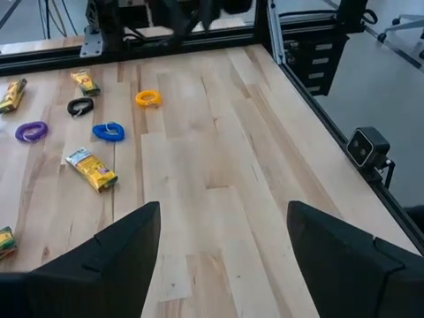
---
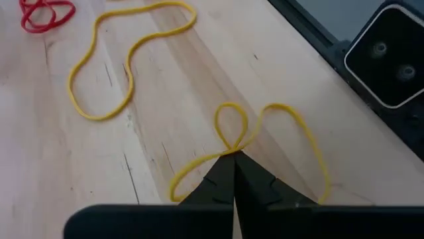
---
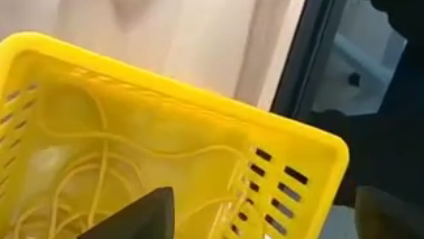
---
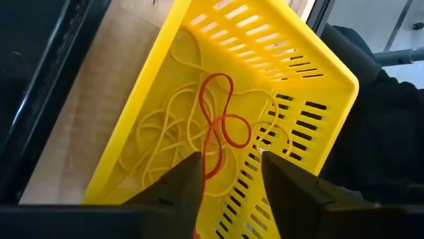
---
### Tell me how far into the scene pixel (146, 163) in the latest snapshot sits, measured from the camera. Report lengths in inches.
Roughly 5.1 inches.

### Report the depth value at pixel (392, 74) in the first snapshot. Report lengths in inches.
It's 86.6 inches away.

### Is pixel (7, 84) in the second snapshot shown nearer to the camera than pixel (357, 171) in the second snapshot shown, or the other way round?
It looks like pixel (357, 171) in the second snapshot shown is nearer.

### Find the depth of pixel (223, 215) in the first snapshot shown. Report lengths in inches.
Estimated at 14.9 inches.

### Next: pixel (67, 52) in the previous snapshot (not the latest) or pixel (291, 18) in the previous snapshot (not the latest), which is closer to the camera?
The nearer one is pixel (67, 52) in the previous snapshot (not the latest).

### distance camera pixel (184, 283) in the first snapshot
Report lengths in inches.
Around 12.4 inches.

